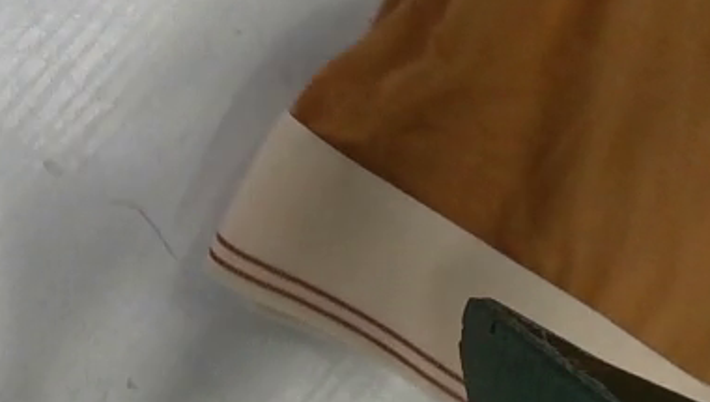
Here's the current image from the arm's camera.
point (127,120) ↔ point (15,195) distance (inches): 1.2
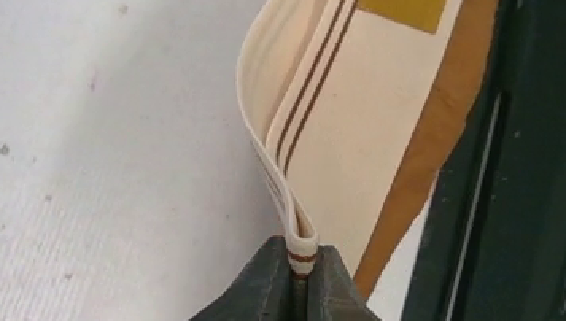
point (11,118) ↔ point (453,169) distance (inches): 9.5
